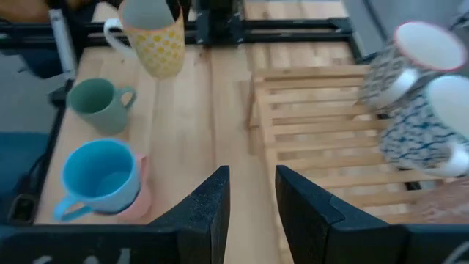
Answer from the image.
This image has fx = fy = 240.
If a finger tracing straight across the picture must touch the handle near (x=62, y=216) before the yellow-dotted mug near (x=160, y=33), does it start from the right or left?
left
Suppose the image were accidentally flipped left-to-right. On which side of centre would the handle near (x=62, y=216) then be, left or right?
right
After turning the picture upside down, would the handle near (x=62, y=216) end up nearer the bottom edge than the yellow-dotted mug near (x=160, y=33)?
no
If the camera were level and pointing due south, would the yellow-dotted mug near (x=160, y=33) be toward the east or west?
east
